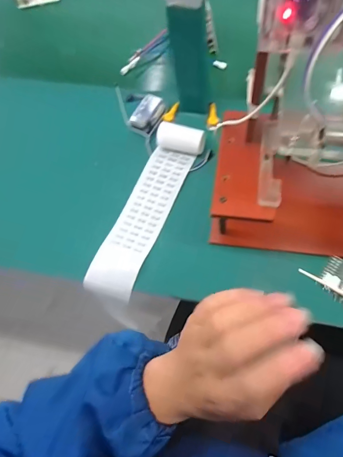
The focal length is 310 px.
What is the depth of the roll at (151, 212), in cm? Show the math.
Opposite edges: (187, 126), (102, 295)
Physical span ≈ 27.6 cm
Span in the image = √((187 - 102)² + (295 - 126)²) = 189 px
Distance = focal length · physical span / span in the image = 310 · 27.6 / 189 = 45.3 cm
